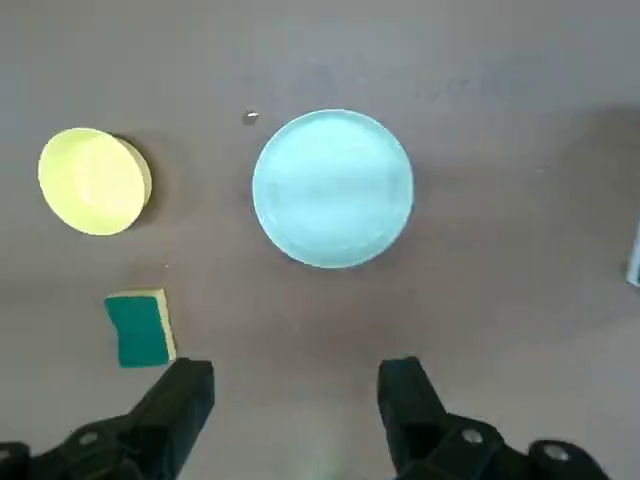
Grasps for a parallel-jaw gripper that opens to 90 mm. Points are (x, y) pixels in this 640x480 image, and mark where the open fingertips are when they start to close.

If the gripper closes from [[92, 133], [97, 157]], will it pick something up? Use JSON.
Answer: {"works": false, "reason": "too_narrow"}

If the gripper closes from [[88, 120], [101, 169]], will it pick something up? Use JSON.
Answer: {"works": true}

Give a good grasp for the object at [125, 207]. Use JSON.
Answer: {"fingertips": [[79, 119], [102, 175]]}

